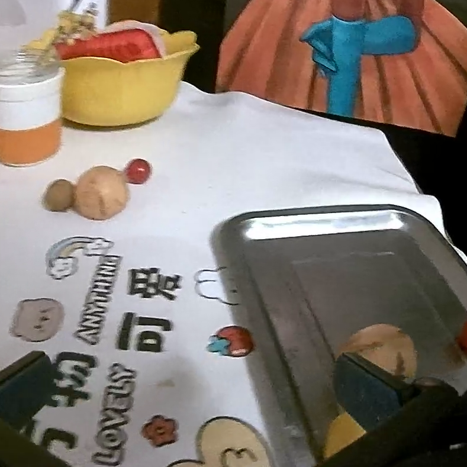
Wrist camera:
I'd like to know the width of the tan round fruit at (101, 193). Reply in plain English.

That'd be about 1.7 inches.

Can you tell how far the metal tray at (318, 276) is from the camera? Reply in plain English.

Approximately 12.8 inches.

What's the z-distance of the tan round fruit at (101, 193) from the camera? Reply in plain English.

Maybe 13.5 inches.

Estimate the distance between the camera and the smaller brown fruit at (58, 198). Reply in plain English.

14.0 inches or so.

